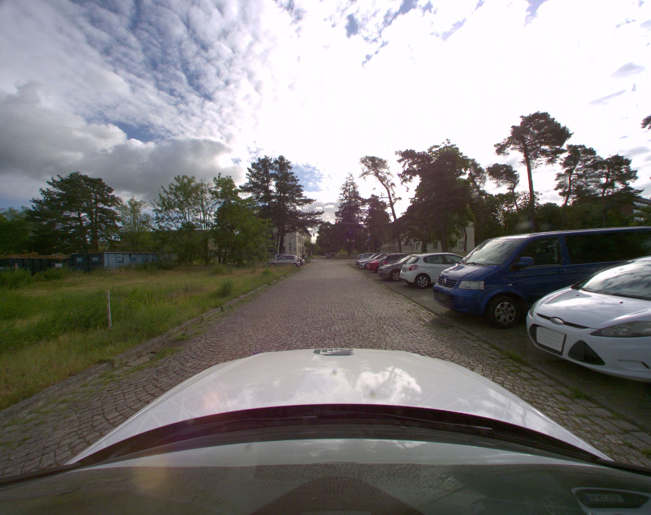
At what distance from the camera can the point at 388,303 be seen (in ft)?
24.1

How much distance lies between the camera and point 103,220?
157 ft

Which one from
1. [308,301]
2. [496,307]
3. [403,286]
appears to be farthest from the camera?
[403,286]

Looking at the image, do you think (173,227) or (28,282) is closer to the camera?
(28,282)

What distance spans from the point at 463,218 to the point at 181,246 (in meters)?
39.9

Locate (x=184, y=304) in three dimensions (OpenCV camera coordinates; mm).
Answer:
(-4062, 1321, 6800)

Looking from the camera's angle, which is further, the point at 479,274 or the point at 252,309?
the point at 252,309

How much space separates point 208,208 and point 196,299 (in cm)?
2111

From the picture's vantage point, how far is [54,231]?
48.1 metres

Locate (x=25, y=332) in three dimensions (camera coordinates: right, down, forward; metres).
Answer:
(-5.19, 1.29, 4.15)

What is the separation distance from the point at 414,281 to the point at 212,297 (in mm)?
7887

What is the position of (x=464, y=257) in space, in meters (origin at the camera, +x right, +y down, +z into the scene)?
(3.58, 0.03, 6.51)

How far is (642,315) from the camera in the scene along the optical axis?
107 inches

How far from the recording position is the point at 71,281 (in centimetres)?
1336

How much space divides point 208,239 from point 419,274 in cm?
2202

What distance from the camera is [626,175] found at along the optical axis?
39.9 meters

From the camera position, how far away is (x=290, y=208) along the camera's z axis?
184ft

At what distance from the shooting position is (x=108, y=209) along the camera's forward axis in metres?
47.2

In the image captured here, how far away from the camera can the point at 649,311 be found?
2712 mm

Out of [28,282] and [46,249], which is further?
[46,249]

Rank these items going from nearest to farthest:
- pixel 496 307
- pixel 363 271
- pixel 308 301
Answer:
1. pixel 496 307
2. pixel 308 301
3. pixel 363 271

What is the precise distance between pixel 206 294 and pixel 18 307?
418 centimetres

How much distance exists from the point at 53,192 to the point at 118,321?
2451 inches
